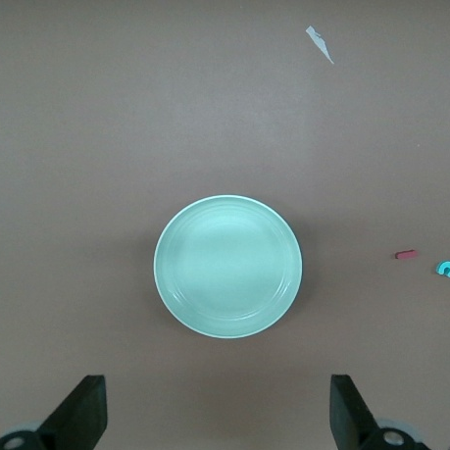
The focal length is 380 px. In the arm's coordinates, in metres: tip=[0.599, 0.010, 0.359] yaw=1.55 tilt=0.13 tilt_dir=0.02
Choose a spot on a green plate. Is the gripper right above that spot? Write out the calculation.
Green plate: at (227, 267)
Going straight down, the gripper lands at: (234, 229)
Error right in the picture ≈ -0.010 m
Error up in the picture ≈ -0.052 m
Picture right, in the arm's axes = (cos(yaw), sin(yaw)) = (cos(1.55), sin(1.55)) = (0.021, 1.000)
Picture up, in the arm's axes = (-sin(yaw), cos(yaw)) = (-1.000, 0.021)
Move = error right × picture right + error up × picture up = -0.010 × (0.021, 1.000) + (-0.052) × (-1.000, 0.021) = (0.052, -0.011) m
Goal = tip + move = (0.599, 0.010) + (0.052, -0.011) = (0.651, -0.001) m
Distance to move = √(0.052² + (-0.011)²) = 0.053 m
Lined up (within 0.02 m)? 0.053 ≥ 0.02, so no
